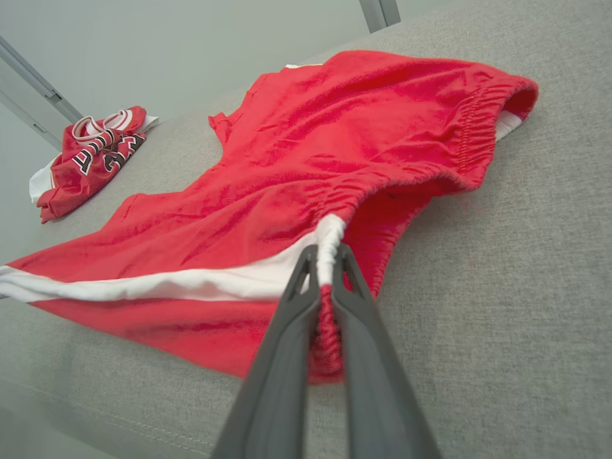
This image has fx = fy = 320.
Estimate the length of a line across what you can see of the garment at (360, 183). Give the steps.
Physical span ~ 24.5 cm
Endpoints: (141, 342), (511, 75)
Span in pixels = sqrt((511 - 141)**2 + (342 - 75)**2) = 456 px
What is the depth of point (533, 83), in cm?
15.7
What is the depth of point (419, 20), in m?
0.328
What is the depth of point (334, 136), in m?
0.219
